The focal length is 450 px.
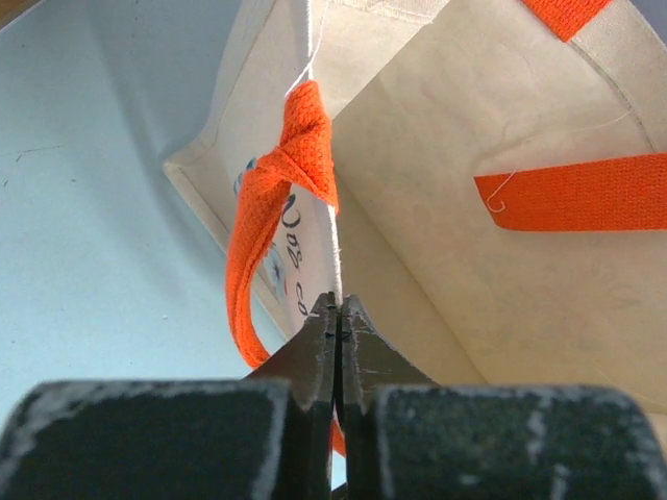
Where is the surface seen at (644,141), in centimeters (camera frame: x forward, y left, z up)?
(22.5, -16.1, 5.6)

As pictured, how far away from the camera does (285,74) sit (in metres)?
0.157

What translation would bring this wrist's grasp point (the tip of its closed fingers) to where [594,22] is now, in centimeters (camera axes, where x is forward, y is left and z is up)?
(6.7, -12.7, 13.2)

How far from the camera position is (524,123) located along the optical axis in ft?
0.864

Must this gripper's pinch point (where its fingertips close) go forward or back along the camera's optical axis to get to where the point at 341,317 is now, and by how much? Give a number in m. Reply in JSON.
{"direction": "back", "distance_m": 0.026}

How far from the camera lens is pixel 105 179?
32.5 centimetres

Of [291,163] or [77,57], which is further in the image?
[77,57]

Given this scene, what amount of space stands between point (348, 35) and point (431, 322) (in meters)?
0.250

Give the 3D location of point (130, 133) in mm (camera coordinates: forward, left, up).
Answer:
(339, 151, 87)

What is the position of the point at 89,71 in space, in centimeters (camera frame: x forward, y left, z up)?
(33.4, 18.0, 13.2)

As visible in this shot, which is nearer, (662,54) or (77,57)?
(662,54)

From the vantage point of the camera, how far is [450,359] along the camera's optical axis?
40.2 cm

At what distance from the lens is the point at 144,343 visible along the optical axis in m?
0.316

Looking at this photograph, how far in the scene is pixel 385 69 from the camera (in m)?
0.301

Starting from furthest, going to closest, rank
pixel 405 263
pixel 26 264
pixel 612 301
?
1. pixel 405 263
2. pixel 26 264
3. pixel 612 301

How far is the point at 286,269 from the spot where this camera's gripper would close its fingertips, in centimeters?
3.3

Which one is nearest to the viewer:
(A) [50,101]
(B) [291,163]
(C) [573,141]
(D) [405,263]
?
(B) [291,163]

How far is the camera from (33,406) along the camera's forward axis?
3.5 cm

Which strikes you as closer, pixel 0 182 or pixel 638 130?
pixel 638 130

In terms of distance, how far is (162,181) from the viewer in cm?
34.2

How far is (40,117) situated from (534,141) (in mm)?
330

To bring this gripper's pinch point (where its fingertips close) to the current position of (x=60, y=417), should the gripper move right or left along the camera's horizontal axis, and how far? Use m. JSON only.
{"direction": "left", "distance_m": 0.023}

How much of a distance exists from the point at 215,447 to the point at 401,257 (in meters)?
0.374

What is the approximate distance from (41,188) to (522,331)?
361 millimetres

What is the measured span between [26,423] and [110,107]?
35.5 centimetres

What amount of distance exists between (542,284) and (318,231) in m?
0.226

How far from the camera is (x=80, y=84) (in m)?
0.331
